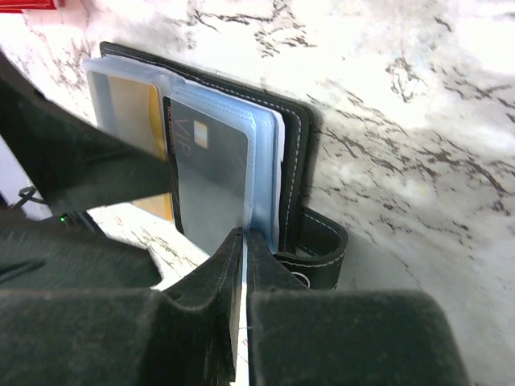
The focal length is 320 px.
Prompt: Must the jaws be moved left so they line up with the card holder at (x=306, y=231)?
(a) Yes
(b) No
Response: (b)

